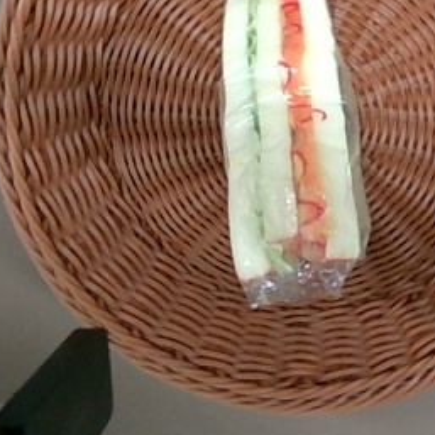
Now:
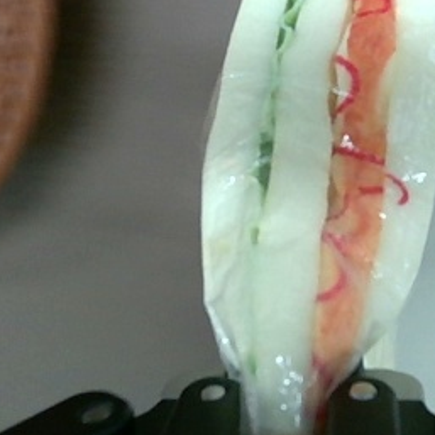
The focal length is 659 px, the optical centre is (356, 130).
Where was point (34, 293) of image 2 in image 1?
[378, 430]
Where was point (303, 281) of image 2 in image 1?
moved
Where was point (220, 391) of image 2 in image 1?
on the gripper
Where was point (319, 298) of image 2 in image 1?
moved
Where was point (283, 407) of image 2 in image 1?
moved
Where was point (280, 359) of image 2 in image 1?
moved
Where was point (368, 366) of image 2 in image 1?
on the gripper
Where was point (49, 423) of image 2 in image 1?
on the gripper
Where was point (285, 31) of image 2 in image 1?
moved
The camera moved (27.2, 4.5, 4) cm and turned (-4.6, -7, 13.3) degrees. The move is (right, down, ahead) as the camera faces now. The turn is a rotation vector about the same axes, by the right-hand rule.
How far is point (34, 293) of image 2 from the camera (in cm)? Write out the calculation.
Match in image 1: (378, 430)
Lens distortion: small
With the camera's turn undone = (378, 430) rotated by (4.6, 7, -13.3) degrees = (518, 351)
Shift in x = 518 - 34 = 484 px
Pixels from centre = 518 - 356 = 162 px
Depth = (focal length * move right - pixels from centre * move ahead) / shift = (659 * 27.2 - 162 * 4) / 484 = (17924.8 - 648) / 484 = 17276.8 / 484 = 35.7 cm
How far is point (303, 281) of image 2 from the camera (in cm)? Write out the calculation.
Match in image 1: it moved, so can't triangulate
Estimated depth ≈ 12.3 cm
